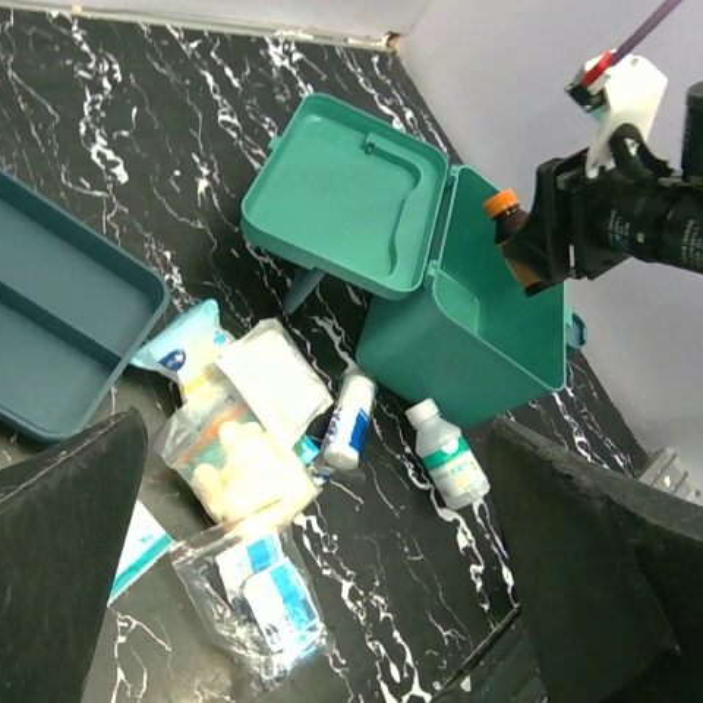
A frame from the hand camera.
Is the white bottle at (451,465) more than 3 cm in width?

yes

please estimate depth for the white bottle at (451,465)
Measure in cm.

Somewhere near 51 cm.

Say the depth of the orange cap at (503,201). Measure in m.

Estimated at 0.53 m.

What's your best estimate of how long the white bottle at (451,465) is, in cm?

My estimate is 10 cm.

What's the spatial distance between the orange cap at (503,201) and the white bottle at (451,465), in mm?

246 mm

